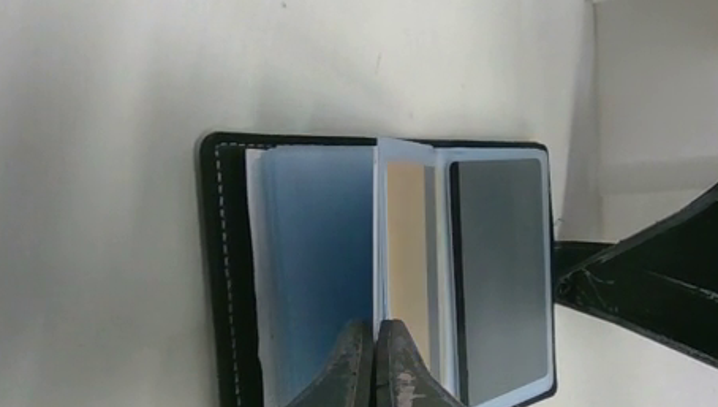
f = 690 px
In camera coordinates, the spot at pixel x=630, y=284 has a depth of 26.5 centimeters.
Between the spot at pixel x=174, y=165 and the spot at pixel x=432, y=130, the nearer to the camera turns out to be the spot at pixel x=174, y=165.
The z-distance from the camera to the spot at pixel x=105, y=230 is 15.7 centimeters.
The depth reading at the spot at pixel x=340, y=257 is 18.8 centimeters.
